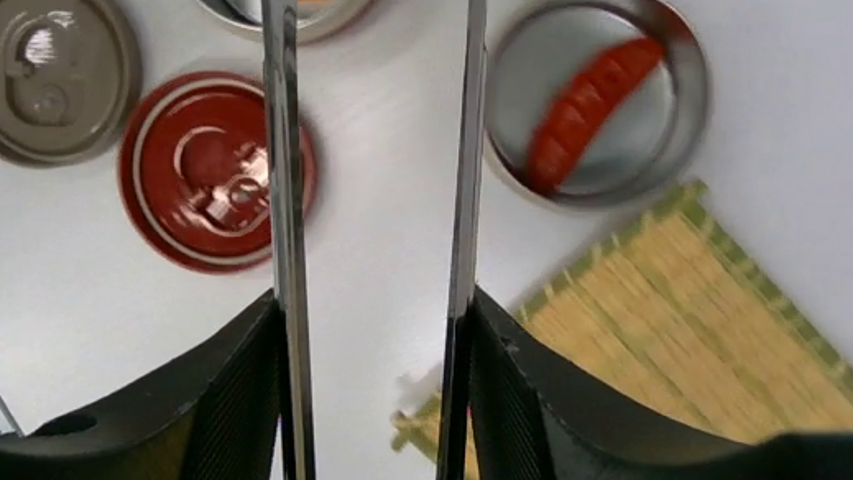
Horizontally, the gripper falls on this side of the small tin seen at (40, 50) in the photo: right
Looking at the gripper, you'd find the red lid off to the left in this shot.
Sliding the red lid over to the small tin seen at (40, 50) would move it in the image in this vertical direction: up.
